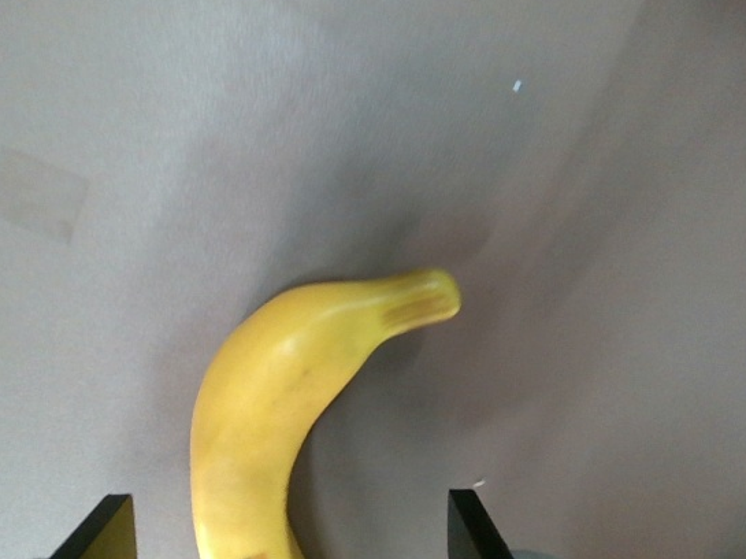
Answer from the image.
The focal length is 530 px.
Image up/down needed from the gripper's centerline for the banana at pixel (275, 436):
Up
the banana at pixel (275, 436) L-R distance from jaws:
Left 0.5 centimeters
